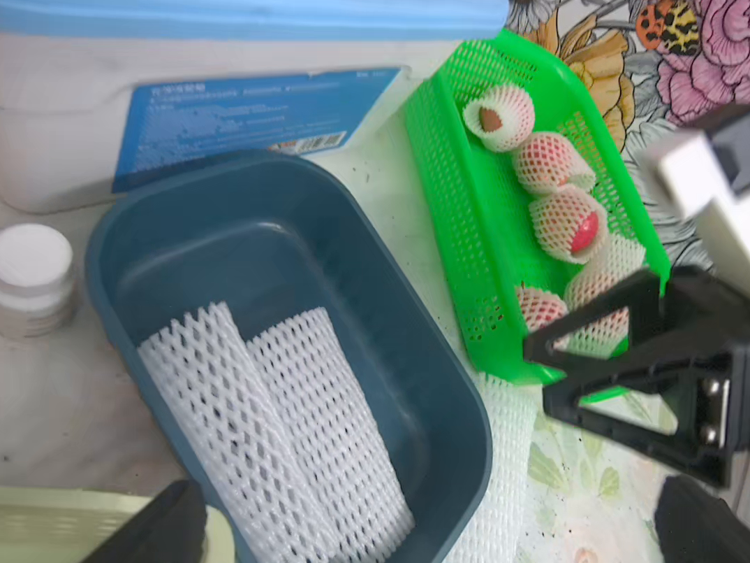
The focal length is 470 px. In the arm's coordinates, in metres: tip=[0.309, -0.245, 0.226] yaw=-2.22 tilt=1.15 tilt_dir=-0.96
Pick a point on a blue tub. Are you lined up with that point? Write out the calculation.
Blue tub: pixel (253, 233)
Spot straight below the gripper: (240, 541)
Error right in the image ≈ -0.010 m (measured in the arm's xy plane; from this camera angle, the point appears right of the landing spot)
Error up in the image ≈ 0.184 m
Image right, in the arm's axes = (cos(yaw), sin(yaw)) = (cos(-2.22), sin(-2.22)) = (-0.605, -0.797)
Image up, in the arm's axes = (-sin(yaw), cos(yaw)) = (0.797, -0.605)
Move = error right × image right + error up × image up = -0.010 × (-0.605, -0.797) + 0.184 × (0.797, -0.605) = (0.153, -0.103) m
New position = tip + move = (0.309, -0.245) + (0.153, -0.103) = (0.462, -0.348) m
Distance to move = √(0.153² + (-0.103)²) = 0.184 m
Lined up (within 0.02 m)? 0.184 ≥ 0.02, so no
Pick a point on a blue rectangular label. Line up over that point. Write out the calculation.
Blue rectangular label: pixel (299, 113)
Spot straight below the gripper: (240, 541)
Error right in the image ≈ -0.011 m (measured in the arm's xy plane; from this camera angle, the point appears right of the landing spot)
Error up in the image ≈ 0.236 m
Image right, in the arm's axes = (cos(yaw), sin(yaw)) = (cos(-2.22), sin(-2.22)) = (-0.605, -0.797)
Image up, in the arm's axes = (-sin(yaw), cos(yaw)) = (0.797, -0.605)
Move = error right × image right + error up × image up = -0.011 × (-0.605, -0.797) + 0.236 × (0.797, -0.605) = (0.195, -0.134) m
New position = tip + move = (0.309, -0.245) + (0.195, -0.134) = (0.504, -0.379) m
Distance to move = √(0.195² + (-0.134)²) = 0.237 m
Lined up to begin with (within 0.02 m)? 0.237 ≥ 0.02, so no
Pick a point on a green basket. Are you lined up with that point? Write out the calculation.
Green basket: pixel (495, 259)
Spot straight below the gripper: (240, 541)
Error right in the image ≈ 0.151 m
Error up in the image ≈ 0.178 m
Image right, in the arm's axes = (cos(yaw), sin(yaw)) = (cos(-2.22), sin(-2.22)) = (-0.605, -0.797)
Image up, in the arm's axes = (-sin(yaw), cos(yaw)) = (0.797, -0.605)
Move = error right × image right + error up × image up = 0.151 × (-0.605, -0.797) + 0.178 × (0.797, -0.605) = (0.051, -0.228) m
New position = tip + move = (0.309, -0.245) + (0.051, -0.228) = (0.360, -0.473) m
Distance to move = √(0.051² + (-0.228)²) = 0.234 m
Lined up (within 0.02 m)? 0.234 ≥ 0.02, so no
